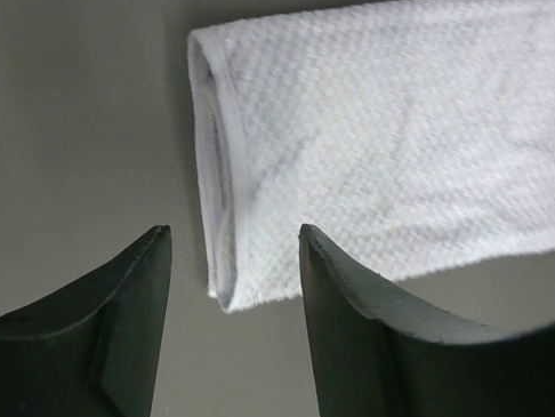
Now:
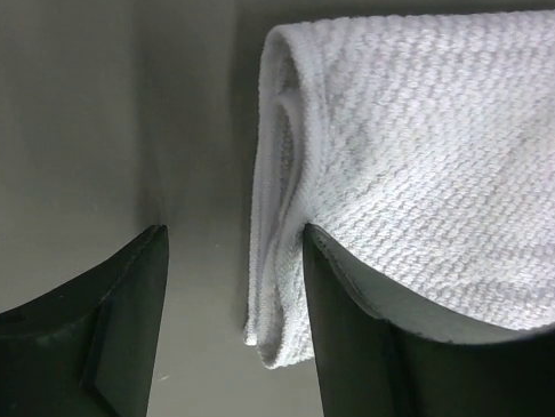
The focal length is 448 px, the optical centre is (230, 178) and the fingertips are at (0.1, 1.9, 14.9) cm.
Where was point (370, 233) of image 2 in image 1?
[304, 194]
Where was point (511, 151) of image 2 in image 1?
[403, 112]
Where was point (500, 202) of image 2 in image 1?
[405, 157]
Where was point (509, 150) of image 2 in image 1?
[402, 111]
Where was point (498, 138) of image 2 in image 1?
[388, 101]
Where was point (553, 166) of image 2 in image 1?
[443, 122]
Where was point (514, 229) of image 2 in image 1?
[421, 178]
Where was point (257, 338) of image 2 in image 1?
[216, 289]
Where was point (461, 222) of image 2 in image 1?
[375, 175]
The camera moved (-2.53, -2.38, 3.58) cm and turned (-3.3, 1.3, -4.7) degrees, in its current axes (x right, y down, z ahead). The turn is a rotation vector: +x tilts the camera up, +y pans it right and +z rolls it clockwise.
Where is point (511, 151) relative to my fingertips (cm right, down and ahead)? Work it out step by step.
In image 1: (403, 112)
Lens distortion: small
Without the rotation = (403, 112) rotated by (3.3, -1.3, 4.7) degrees = (399, 100)
Shift in x = 399 - 511 = -112 px
Pixels from centre = 399 - 230 = 169 px
Depth = (focal length · move right - pixels from centre · move ahead) / shift = (448 · (-2.53) - 169 · 3.58) / (-112) = (-1133.44 - 605.02) / (-112) = -1738.46 / (-112) = 15.5 cm
Right of the camera = (x - centre x) · depth / focal length = (511 - 230) · 15.5 / 448 = 9.7 cm
Down from the camera = (y - centre y) · depth / focal length = (151 - 178) · 15.5 / 448 = -0.9 cm
From the fingertips = (right, down, depth) - fingertips = (9.7, -0.9, 15.5) - (0.1, 1.9, 14.9) = (9.6, -2.8, 0.6) cm
Between the fingers? no
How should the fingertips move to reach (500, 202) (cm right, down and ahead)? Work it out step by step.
In image 1: (405, 157)
Lens distortion: small
Without the rotation = (405, 157) rotated by (3.3, -1.3, 4.7) degrees = (396, 145)
Shift in x = 396 - 500 = -104 px
Pixels from centre = 396 - 230 = 166 px
Depth = (focal length · move right - pixels from centre · move ahead) / shift = (448 · (-2.53) - 166 · 3.58) / (-104) = (-1133.44 - 594.28) / (-104) = -1727.72 / (-104) = 16.6 cm
Right of the camera ≈ 10.2 cm
Down from the camera ≈ 0.9 cm
From the fingertips = (right, down, depth) - fingertips = (10.2, 0.9, 16.6) - (0.1, 1.9, 14.9) = (10.1, -1.0, 1.7) cm
Between the fingers? no
